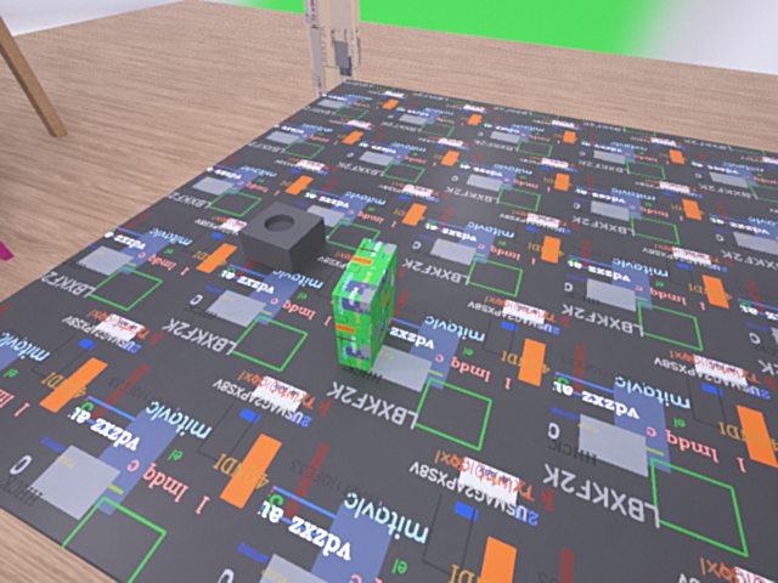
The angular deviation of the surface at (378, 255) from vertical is 90°.
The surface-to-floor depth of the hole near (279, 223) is 0.5 inches.
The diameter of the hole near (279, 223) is 1.6 inches.
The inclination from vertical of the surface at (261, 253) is 0°.
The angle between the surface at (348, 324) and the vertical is 0°.
